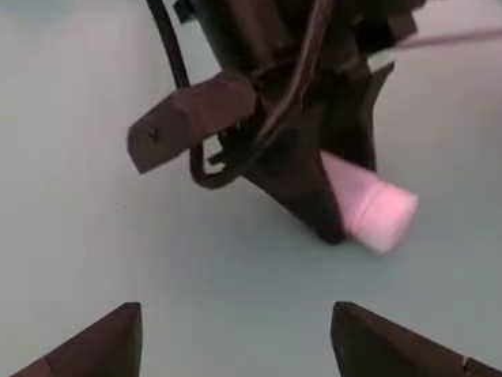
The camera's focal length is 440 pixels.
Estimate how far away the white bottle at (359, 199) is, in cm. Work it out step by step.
Real size ≈ 3.0 cm
Endpoints: (345, 227), (373, 173)
Apparent size = √((373 - 345)² + (227 - 173)²) = 61 px
Depth = focal length · real size / apparent size = 440 · 3.0 / 61 = 21.6 cm
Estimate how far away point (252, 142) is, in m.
0.199
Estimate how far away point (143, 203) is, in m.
0.258
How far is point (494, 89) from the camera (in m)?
0.341
